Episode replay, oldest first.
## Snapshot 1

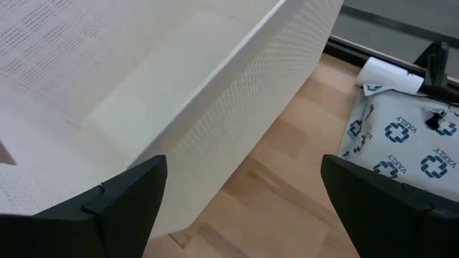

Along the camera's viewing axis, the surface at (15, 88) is twenty-nine centimetres out.
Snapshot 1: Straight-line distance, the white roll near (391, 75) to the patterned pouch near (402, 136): nine centimetres.
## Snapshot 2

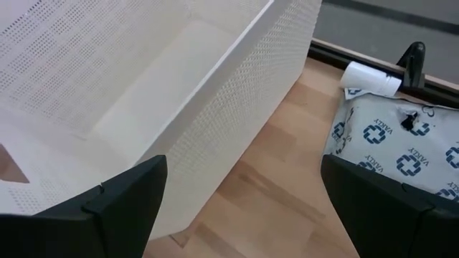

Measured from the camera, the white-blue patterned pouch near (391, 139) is twenty-eight centimetres away.
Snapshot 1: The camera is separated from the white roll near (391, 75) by thirty centimetres.
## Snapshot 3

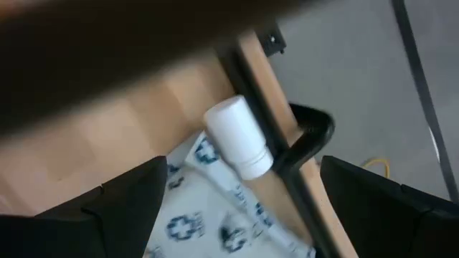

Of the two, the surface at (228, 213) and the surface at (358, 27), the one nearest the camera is the surface at (228, 213).
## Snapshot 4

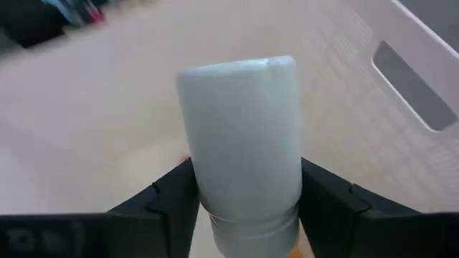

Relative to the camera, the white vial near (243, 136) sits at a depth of seven centimetres.
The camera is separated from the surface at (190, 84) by seven centimetres.
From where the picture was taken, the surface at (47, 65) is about twenty-one centimetres away.
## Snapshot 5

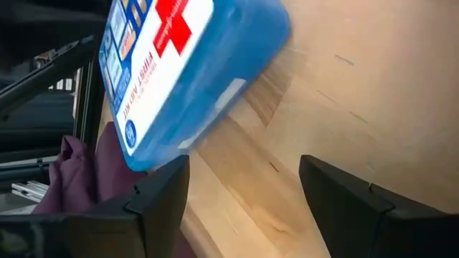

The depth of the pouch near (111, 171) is twenty-three centimetres.
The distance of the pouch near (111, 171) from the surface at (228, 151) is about fourteen centimetres.
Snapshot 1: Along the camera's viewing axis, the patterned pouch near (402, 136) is twenty-six centimetres out.
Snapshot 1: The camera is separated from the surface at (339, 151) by thirty-one centimetres.
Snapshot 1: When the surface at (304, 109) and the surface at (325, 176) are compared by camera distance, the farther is the surface at (304, 109).
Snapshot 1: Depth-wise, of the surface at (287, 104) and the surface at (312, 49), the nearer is the surface at (312, 49).
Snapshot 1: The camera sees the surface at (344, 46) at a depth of thirty-six centimetres.
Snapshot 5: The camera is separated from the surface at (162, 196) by seven centimetres.
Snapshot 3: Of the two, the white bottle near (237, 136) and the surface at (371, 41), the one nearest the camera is the white bottle near (237, 136).
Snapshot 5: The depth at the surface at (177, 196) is nine centimetres.
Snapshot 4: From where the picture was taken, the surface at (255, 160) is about eight centimetres away.
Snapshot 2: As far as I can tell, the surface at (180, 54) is forty-five centimetres from the camera.
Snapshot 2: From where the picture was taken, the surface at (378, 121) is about twenty-nine centimetres away.
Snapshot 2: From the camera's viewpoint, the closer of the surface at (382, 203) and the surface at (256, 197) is the surface at (382, 203).
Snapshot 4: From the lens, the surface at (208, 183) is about eight centimetres away.
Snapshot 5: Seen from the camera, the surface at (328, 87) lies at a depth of eleven centimetres.
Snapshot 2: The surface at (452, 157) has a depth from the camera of twenty-six centimetres.
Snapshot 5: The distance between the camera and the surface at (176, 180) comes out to eight centimetres.
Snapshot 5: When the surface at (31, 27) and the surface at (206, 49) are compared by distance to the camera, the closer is the surface at (206, 49).
